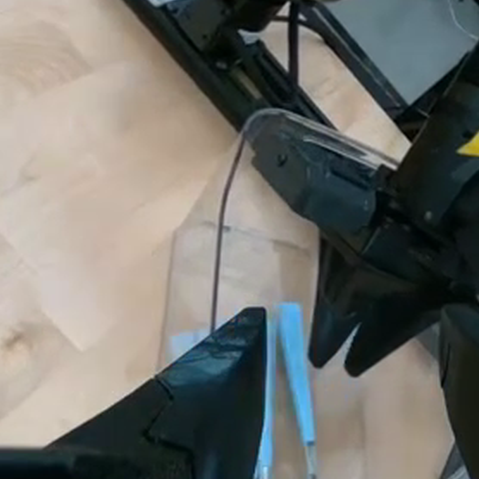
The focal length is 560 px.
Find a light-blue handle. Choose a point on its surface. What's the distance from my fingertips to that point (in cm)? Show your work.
Where the fingertips would meet: pixel (346, 335), depth ~ 11.0 cm
Light-blue handle: pixel (292, 317), depth ~ 37.0 cm
Ahead = object depth - fingertip depth = 37.0 - 11.0 = 26.0 cm
Right of the fingertips ~ -1.2 cm
Down from the fingertips ~ 3.4 cm
Distance = sqrt(ahead**2 + right**2 + down**2) = sqrt(26.0**2 + (-1.2)**2 + 3.4**2) = 26.2 cm
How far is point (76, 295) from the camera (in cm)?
30.8
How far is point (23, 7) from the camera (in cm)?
37.2
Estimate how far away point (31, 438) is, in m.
0.27
